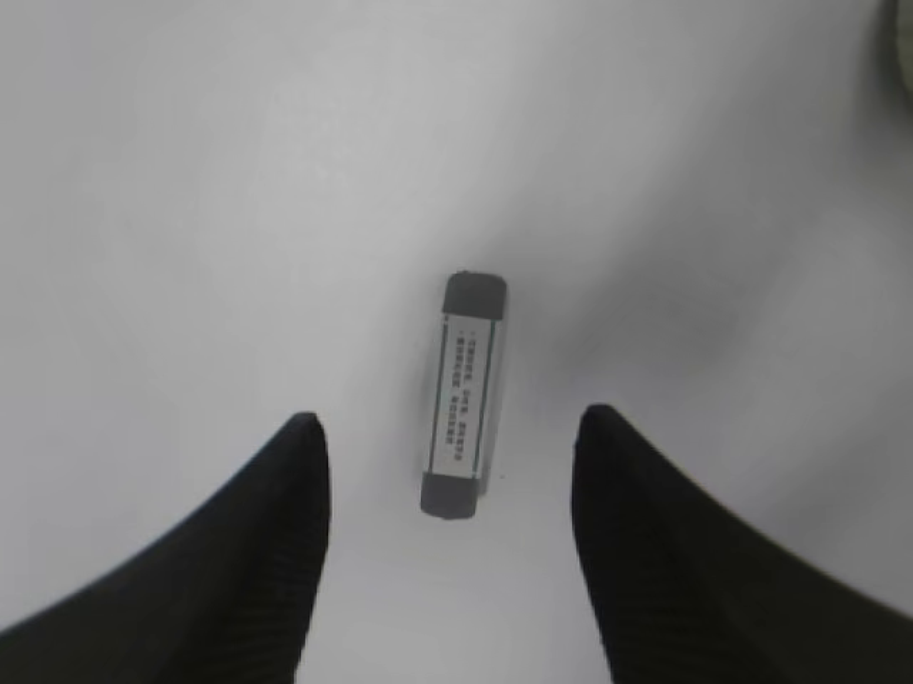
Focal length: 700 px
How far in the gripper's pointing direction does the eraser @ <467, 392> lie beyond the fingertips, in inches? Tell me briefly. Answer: Along the tool axis, the eraser @ <467, 392> sits beyond the tool tip by 2.2 in.
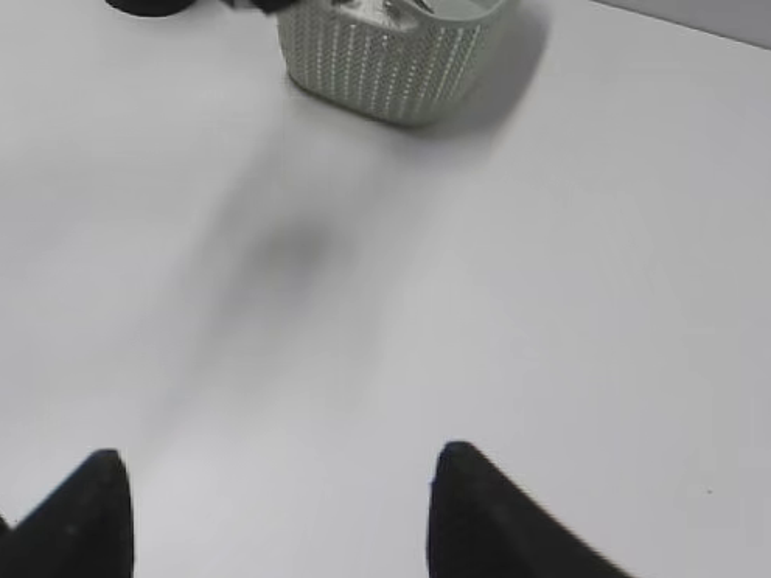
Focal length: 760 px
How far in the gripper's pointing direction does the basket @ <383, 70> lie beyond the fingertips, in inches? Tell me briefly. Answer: Along the tool axis, the basket @ <383, 70> sits beyond the tool tip by 15.8 in.
